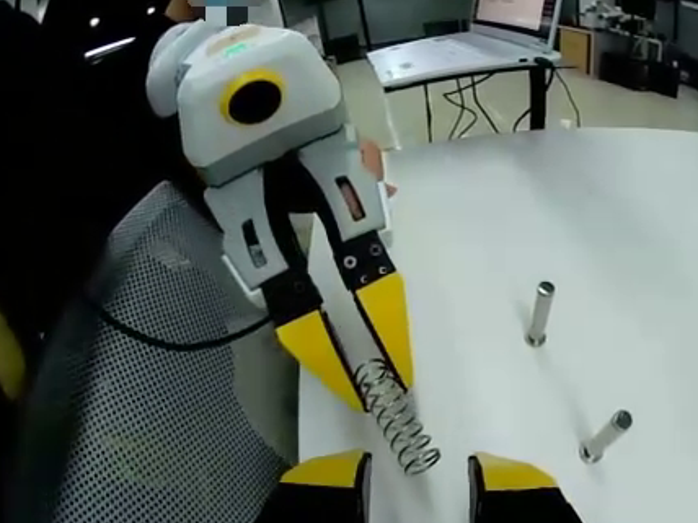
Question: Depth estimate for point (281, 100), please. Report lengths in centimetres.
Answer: Roughly 13.4 cm.

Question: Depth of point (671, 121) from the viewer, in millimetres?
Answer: Roughly 2156 mm.

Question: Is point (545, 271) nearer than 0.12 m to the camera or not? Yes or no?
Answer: No.

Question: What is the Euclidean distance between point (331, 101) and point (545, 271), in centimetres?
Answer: Roughly 23.9 cm.

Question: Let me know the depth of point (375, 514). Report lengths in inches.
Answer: Roughly 6.7 in.

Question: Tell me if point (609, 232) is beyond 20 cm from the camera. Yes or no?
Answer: Yes.

